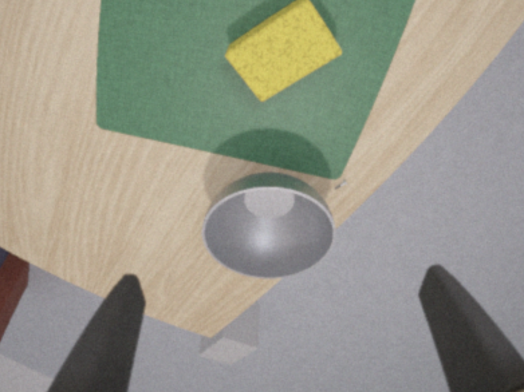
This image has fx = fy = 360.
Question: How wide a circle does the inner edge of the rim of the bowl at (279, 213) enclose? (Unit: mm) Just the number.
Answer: 150

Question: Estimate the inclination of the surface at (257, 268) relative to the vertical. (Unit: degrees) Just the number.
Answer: 8

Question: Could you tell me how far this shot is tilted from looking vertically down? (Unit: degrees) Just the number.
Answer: 40

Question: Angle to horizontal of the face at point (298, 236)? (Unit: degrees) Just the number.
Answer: 50

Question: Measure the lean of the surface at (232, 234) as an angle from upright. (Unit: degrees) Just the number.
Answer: 36

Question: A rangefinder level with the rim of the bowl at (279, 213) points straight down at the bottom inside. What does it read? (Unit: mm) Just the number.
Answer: 69

